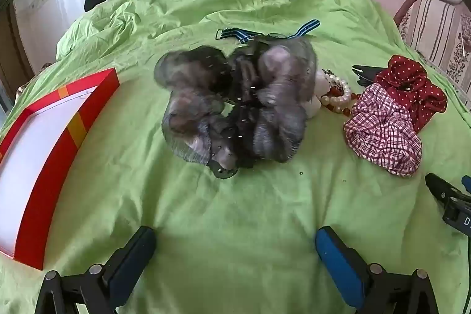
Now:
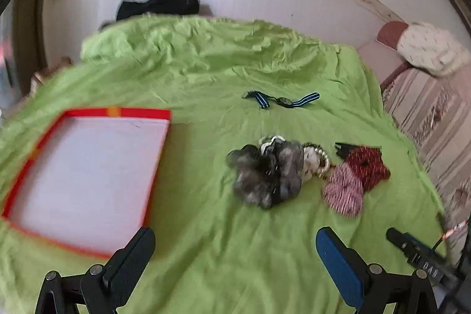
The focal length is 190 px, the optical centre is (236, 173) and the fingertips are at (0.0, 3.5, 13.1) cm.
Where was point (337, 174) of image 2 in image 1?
[366, 101]
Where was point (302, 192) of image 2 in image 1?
[310, 131]
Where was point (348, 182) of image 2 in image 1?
[388, 111]
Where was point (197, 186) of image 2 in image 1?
[119, 151]
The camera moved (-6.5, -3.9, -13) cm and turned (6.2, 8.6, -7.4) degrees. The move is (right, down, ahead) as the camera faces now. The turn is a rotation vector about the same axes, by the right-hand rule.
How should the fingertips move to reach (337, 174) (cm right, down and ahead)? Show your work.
Match in image 1: (366, 101)
Lens distortion: too large to triangulate
Depth by eye ≈ 28.5 cm
Right of the camera ≈ 16.8 cm
Down from the camera ≈ 0.3 cm
From the fingertips = (right, down, depth) − fingertips = (16.8, 0.3, 28.5) − (0.0, 3.5, 13.1) = (16.8, -3.2, 15.4) cm
Between the fingers? no
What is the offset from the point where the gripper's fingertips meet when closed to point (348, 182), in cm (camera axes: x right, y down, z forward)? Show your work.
Match in image 1: (388, 111)
Lens distortion: too large to triangulate
Depth by eye ≈ 27.2 cm
Right of the camera ≈ 18.4 cm
Down from the camera ≈ 1.5 cm
From the fingertips = (right, down, depth) − fingertips = (18.4, 1.5, 27.2) − (0.0, 3.5, 13.1) = (18.4, -2.0, 14.1) cm
Between the fingers? no
